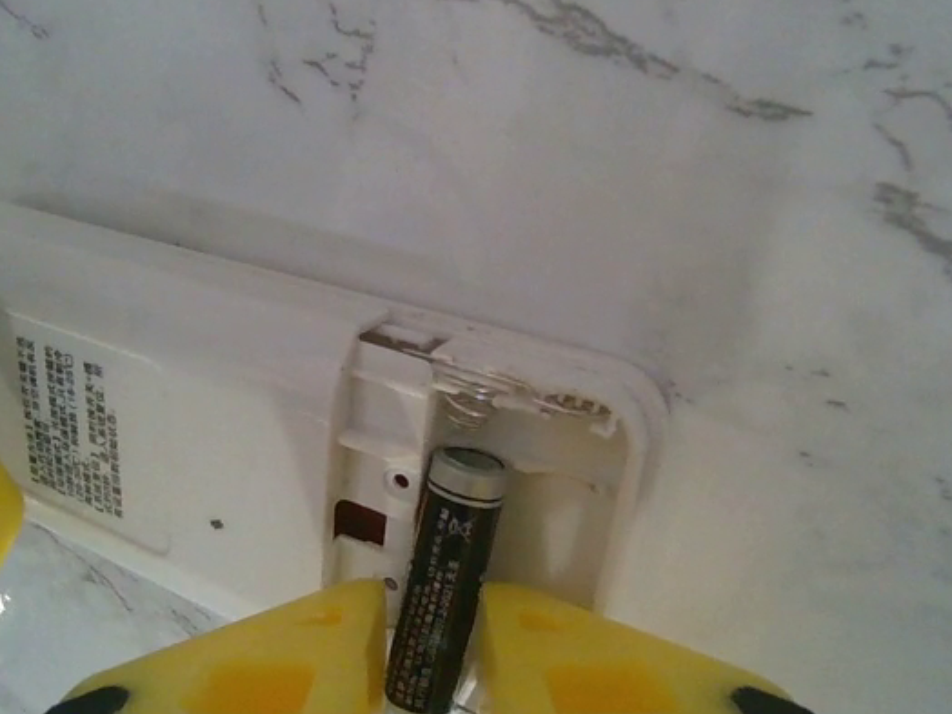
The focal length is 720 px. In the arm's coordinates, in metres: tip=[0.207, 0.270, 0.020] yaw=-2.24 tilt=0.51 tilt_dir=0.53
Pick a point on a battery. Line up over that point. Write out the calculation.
Battery: pixel (467, 478)
Going straight down, the gripper lands at: (433, 616)
Gap right in the picture ≈ 0.007 m
Gap up in the picture ≈ 0.022 m
Picture right, in the arm's axes = (cos(yaw), sin(yaw)) = (cos(-2.24), sin(-2.24)) = (-0.620, -0.784)
Picture up, in the arm's axes = (-sin(yaw), cos(yaw)) = (0.784, -0.620)
Move = gap right × picture right + gap up × picture up = 0.007 × (-0.620, -0.784) + 0.022 × (0.784, -0.620) = (0.013, -0.019) m
New position = tip + move = (0.207, 0.270) + (0.013, -0.019) = (0.220, 0.251) m
Distance to move = √(0.013² + (-0.019)²) = 0.023 m
Lined up already (within 0.02 m)? 0.023 ≥ 0.02, so no
